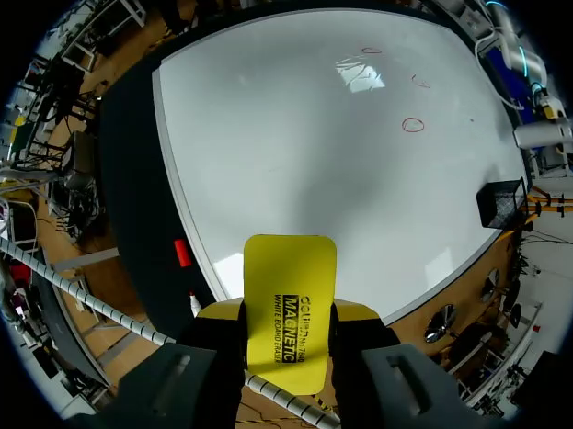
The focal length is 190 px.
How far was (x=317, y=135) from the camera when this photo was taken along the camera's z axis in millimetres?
231

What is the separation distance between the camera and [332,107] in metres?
0.230

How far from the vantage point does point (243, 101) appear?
23.1 centimetres

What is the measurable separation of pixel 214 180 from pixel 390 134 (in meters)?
0.248

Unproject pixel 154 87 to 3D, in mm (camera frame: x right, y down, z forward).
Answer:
(-238, -231, 233)

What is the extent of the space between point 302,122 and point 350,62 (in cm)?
15.0

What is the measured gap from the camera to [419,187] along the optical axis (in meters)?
0.230

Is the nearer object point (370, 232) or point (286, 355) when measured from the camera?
point (286, 355)

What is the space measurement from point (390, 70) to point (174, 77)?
0.370 meters

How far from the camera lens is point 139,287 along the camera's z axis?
247 mm

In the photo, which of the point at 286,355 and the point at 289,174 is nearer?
the point at 286,355

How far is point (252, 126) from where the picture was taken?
0.232m

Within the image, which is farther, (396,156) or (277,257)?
(396,156)

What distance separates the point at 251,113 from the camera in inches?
9.12

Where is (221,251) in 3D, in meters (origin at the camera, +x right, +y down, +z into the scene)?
(-0.084, 0.047, 0.236)

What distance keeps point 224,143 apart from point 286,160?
0.277 feet

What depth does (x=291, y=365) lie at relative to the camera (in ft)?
0.281

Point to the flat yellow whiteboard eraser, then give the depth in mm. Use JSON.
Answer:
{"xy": [289, 296], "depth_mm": 87}
